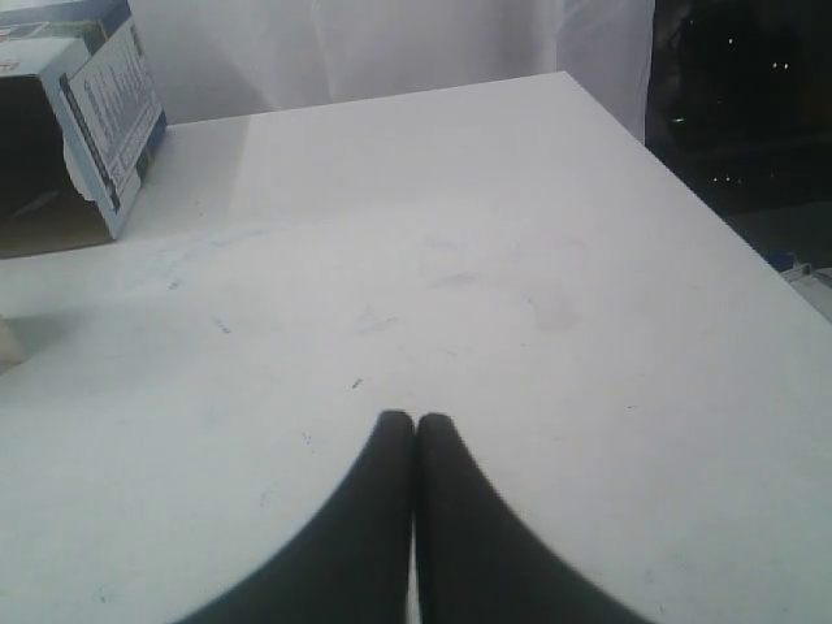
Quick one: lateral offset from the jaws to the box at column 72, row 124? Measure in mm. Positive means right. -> -230
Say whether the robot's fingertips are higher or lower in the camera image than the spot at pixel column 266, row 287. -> lower
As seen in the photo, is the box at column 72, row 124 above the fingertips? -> yes
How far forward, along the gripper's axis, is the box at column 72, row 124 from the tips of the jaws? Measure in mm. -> 355
